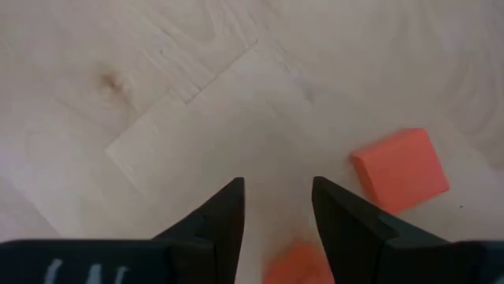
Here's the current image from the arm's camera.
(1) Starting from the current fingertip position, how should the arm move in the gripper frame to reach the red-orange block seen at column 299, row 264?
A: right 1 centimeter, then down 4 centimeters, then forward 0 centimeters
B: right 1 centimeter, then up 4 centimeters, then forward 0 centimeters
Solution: A: right 1 centimeter, then down 4 centimeters, then forward 0 centimeters
